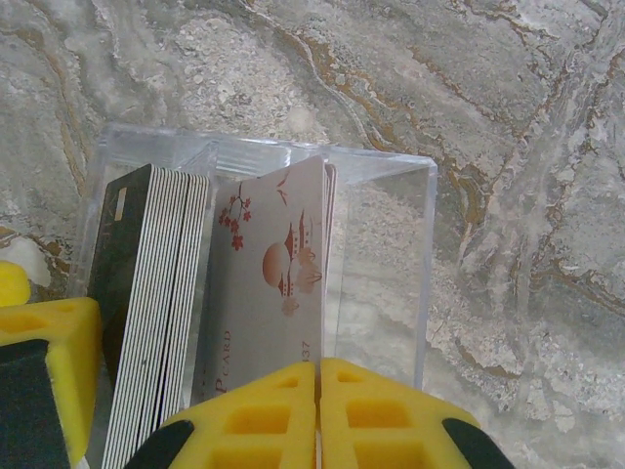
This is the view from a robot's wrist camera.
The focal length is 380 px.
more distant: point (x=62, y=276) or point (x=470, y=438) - Point (x=62, y=276).
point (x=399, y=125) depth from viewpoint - 185 millimeters.
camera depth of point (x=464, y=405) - 180 millimeters.
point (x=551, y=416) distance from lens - 190 millimeters.
